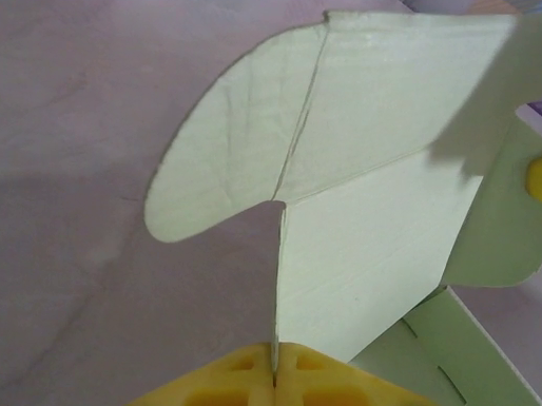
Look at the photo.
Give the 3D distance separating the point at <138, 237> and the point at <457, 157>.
19.6cm
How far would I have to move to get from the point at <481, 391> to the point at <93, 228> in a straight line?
25.5cm
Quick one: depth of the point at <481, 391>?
24.0cm
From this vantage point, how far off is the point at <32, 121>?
29.6cm
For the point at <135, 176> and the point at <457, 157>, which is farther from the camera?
the point at <135, 176>
